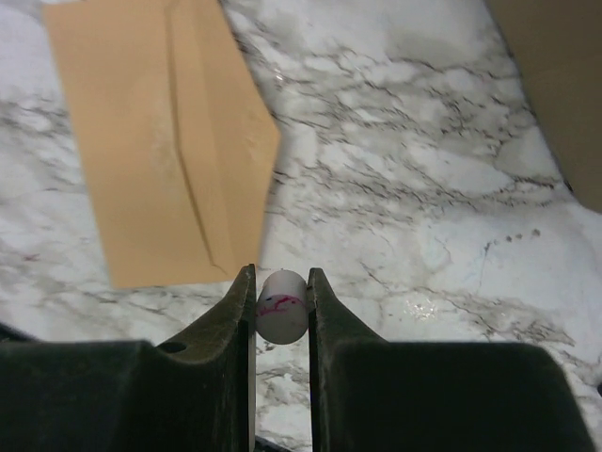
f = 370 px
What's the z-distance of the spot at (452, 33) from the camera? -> 24.7 centimeters
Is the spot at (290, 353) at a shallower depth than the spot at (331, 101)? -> no
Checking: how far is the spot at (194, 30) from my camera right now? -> 26.0 centimeters
